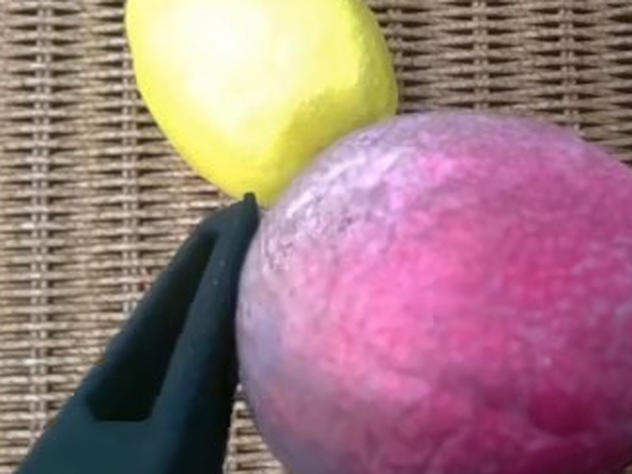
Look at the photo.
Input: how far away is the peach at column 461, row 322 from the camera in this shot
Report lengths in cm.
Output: 7.4 cm.
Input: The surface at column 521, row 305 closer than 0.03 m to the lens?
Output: No.
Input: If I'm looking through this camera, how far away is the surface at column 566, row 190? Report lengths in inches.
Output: 3.2 in.
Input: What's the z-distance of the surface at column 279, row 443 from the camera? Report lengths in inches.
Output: 3.4 in.
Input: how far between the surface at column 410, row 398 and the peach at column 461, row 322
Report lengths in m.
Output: 0.011 m.
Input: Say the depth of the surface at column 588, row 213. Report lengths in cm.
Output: 8.1 cm.
